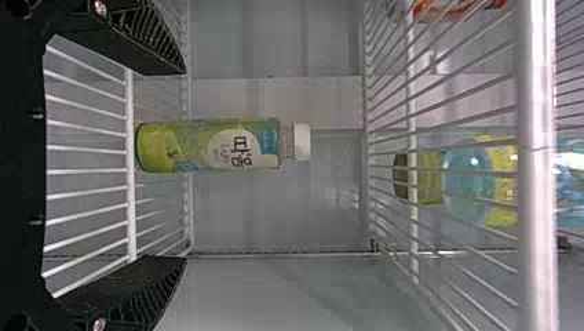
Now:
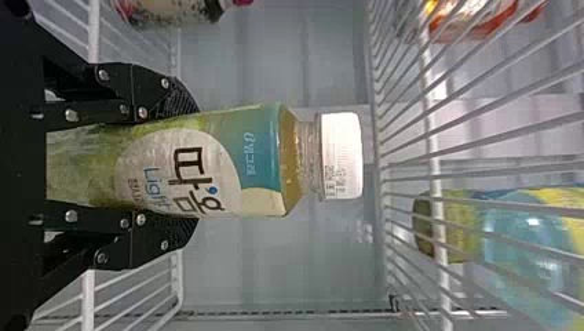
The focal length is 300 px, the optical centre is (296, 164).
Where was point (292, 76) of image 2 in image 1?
[293, 47]
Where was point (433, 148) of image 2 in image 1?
[411, 111]
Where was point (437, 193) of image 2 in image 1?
[412, 146]
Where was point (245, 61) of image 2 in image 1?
[250, 31]
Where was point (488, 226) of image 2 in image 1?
[445, 164]
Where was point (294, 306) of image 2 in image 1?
[290, 248]
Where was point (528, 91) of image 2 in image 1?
[473, 64]
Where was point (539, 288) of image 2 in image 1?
[469, 196]
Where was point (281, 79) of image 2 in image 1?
[283, 50]
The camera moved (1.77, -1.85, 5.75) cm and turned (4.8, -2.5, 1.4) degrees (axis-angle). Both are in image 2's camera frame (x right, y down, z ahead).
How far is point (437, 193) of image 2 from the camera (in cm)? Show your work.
Same point in image 1: (412, 146)
Lens distortion: small
Corrected for the turn = (412, 146) rotated by (-4.8, 2.5, -1.4) degrees = (427, 168)
Disparity in y = 168 - 193 = -25 px
Pixels from centre = 168 - 164 = 4 px
Depth = (focal length · move down - pixels from centre · move ahead) / disparity = (300 · (-1.85) - 4 · 5.75) / (-25) = (-555 - 23) / (-25) = -578 / (-25) = 23.1 cm
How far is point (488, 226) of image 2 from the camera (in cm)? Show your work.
Same point in image 1: (445, 164)
Lens distortion: small
Corrected for the turn = (445, 164) rotated by (-4.8, 2.5, -1.4) degrees = (462, 186)
Disparity in y = 186 - 226 = -40 px
Pixels from centre = 186 - 164 = 22 px
Depth = (focal length · move down - pixels from centre · move ahead) / disparity = (300 · (-1.85) - 22 · 5.75) / (-40) = (-555 - 126.5) / (-40) = -681.5 / (-40) = 17.0 cm
